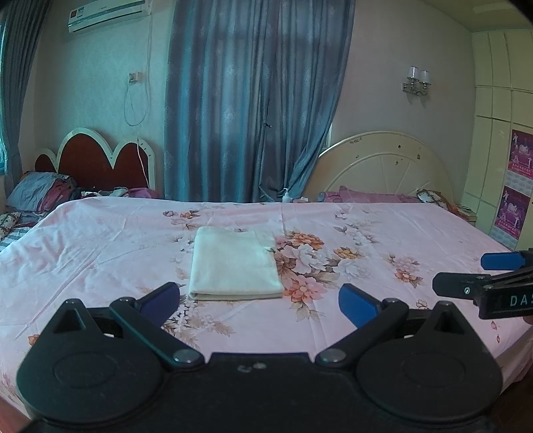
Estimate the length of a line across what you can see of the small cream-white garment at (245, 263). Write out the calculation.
Real span ≈ 18.0 cm
Edge pixels: (192, 262), (275, 265)
Span in pixels = √((275 − 192)² + (265 − 262)²) = 83 px
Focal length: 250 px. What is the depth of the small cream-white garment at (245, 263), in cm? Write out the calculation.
Depth = focal length × real span ÷ span in pixels = 250 × 18.0 ÷ 83 = 54.2 cm
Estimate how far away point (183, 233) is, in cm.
70.2
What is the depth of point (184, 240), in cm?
66.4
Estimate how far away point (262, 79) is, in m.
1.66
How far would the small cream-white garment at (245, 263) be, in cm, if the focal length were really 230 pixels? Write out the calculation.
Depth = focal length × real span ÷ span in pixels = 230 × 18.0 ÷ 83 = 49.9 cm
